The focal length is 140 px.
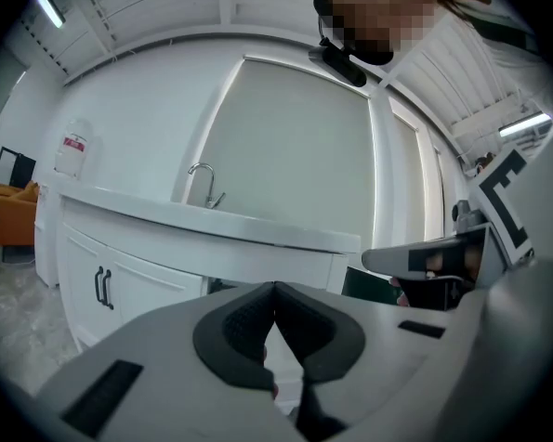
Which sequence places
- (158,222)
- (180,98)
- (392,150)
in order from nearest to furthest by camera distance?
(158,222)
(180,98)
(392,150)

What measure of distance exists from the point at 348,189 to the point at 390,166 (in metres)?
0.49

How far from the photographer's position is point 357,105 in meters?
1.14

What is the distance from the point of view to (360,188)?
1.08 m

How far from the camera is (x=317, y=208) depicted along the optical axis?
100.2 centimetres

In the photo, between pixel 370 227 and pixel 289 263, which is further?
pixel 370 227

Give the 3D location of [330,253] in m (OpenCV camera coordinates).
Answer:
(0.131, 0.081, 0.326)

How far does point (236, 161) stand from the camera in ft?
2.99

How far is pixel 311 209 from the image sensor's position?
99.5 cm

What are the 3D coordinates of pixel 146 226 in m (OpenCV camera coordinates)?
(-0.295, 0.014, 0.249)

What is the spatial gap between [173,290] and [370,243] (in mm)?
1337

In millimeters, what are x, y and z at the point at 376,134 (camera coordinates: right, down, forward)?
(1049, -894, 1129)

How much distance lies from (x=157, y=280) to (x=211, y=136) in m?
1.01

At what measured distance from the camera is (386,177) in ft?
3.42

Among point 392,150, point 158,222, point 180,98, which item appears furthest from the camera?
point 392,150

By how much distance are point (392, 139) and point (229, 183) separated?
1.54 meters

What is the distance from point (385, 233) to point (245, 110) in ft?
4.99

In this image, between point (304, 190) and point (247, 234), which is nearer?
point (247, 234)

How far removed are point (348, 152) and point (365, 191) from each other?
0.37m

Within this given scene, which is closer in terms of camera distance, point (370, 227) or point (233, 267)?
point (233, 267)

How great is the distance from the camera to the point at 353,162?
3.544ft

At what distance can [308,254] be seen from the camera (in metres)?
0.32

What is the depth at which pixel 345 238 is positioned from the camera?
0.33 m
